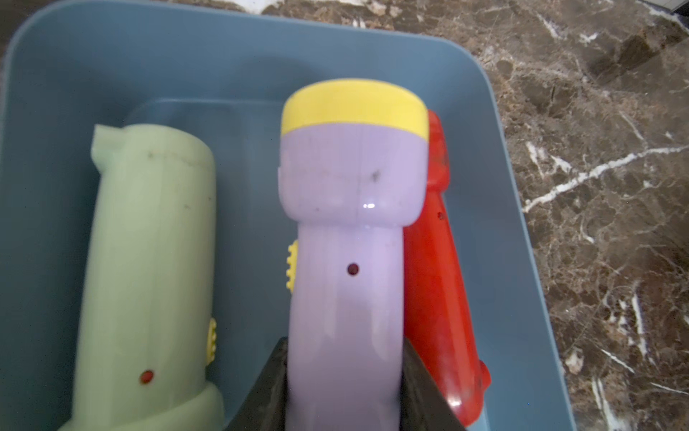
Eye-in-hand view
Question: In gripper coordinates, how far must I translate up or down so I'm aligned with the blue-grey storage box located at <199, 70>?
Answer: up by 0.093m

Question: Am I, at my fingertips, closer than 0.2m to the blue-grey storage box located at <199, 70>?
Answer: yes

